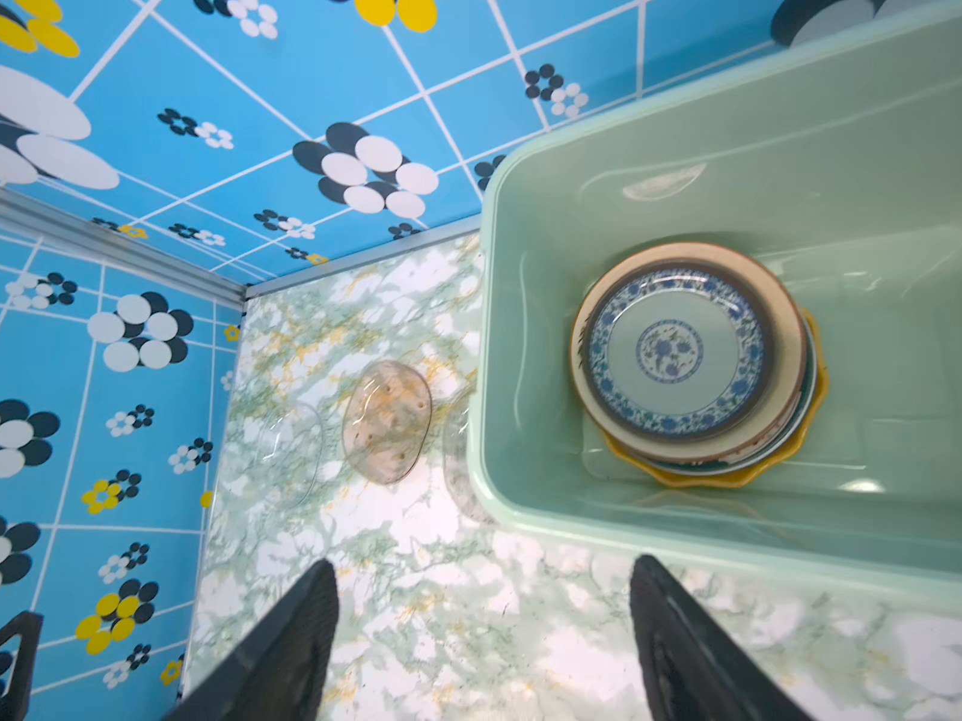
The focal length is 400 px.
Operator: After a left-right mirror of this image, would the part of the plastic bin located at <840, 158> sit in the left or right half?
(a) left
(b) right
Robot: (a)
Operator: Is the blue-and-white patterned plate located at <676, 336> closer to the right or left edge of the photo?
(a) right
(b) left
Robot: (a)
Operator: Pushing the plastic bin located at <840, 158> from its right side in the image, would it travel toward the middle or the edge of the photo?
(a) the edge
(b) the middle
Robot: (b)
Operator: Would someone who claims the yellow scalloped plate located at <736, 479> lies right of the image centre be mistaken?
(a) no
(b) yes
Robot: (a)
